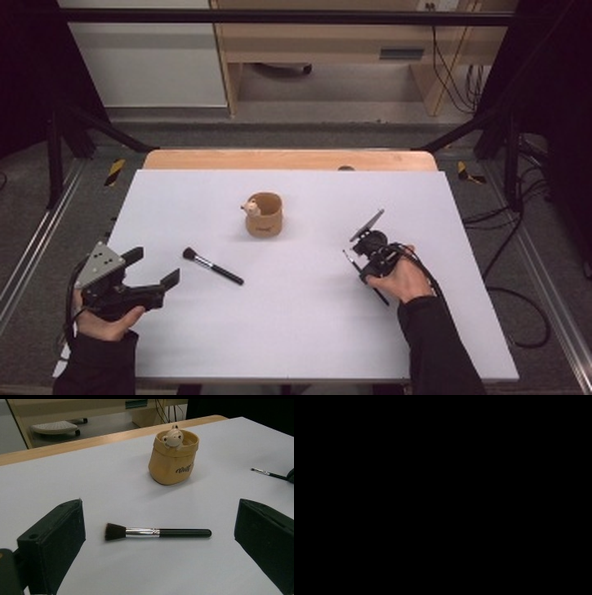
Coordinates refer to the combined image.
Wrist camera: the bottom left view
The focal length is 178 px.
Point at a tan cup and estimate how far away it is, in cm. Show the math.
Pixel: (172, 460)
Edges: (165, 485), (180, 429)
Span in the image = sqrt((180 - 165)^2 + (485 - 429)^2) = 58 px
Real span: about 9.9 cm
Depth = focal length * real span / span in the image = 178 * 9.9 / 58 = 30.4 cm
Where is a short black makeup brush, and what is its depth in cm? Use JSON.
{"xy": [158, 532], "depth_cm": 24.1}
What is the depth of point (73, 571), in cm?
20.7
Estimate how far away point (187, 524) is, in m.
0.265
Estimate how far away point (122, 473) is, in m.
0.353
